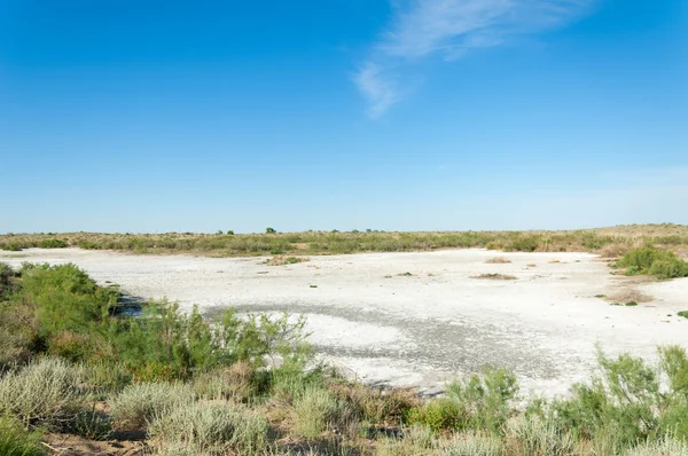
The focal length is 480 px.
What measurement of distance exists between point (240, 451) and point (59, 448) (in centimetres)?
168

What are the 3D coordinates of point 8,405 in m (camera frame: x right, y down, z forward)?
(-3.41, 1.80, 4.88)

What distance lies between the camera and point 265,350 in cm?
879

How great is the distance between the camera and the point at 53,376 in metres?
5.97

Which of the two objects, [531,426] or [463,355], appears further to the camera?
[463,355]

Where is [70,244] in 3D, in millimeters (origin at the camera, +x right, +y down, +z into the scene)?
(-33638, 2045, 59062)

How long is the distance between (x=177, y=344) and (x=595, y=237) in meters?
50.9

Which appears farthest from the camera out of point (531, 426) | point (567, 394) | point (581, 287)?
point (581, 287)

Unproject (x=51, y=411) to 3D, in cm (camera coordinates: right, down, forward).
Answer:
(-317, 199, 519)

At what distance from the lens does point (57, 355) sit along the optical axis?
8.77 meters

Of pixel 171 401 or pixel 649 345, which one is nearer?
pixel 171 401

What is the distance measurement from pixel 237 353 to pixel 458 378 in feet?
13.0

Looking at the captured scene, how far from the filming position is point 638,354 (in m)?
9.86

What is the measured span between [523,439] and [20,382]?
18.1 ft

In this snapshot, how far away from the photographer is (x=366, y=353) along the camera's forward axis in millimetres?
10641

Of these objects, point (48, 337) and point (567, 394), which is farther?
point (48, 337)

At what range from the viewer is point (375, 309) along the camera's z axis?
52.1 ft

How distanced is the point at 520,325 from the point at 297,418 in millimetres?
9040

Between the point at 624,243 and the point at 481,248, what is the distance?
1381 centimetres

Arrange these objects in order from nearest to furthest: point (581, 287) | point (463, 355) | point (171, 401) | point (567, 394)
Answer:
point (171, 401)
point (567, 394)
point (463, 355)
point (581, 287)

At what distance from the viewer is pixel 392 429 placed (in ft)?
20.3

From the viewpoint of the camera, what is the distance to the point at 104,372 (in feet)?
25.0

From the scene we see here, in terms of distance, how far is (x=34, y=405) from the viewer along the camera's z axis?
205 inches
